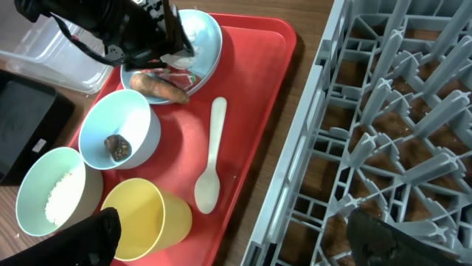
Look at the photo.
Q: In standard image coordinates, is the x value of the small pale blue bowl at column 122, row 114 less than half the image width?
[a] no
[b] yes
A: b
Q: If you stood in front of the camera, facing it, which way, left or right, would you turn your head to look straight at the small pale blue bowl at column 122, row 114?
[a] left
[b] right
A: b
